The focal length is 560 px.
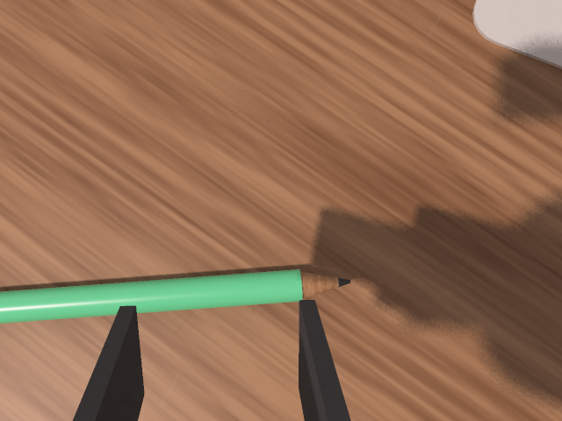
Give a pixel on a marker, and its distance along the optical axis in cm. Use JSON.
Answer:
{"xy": [127, 295], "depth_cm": 19.1}

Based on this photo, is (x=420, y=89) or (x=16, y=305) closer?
(x=16, y=305)

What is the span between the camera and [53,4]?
21.8cm

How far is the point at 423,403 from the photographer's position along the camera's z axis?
199 millimetres

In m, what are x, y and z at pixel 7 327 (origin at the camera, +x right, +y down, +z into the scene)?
(-0.100, 0.043, 0.198)

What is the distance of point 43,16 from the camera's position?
21.7cm

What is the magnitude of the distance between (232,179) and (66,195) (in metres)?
0.06

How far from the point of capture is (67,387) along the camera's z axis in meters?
0.20

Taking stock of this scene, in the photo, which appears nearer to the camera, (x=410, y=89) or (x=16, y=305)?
(x=16, y=305)

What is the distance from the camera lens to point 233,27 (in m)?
0.22

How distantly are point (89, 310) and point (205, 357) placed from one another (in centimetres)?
4.4

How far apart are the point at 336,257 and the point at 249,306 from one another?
0.04 meters

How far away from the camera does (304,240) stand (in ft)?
0.68

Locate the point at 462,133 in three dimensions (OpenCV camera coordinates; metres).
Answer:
(0.068, -0.029, 0.215)

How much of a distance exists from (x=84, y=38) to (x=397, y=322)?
16.2 cm

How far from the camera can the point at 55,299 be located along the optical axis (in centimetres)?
19.0

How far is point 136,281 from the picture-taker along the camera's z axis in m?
0.20
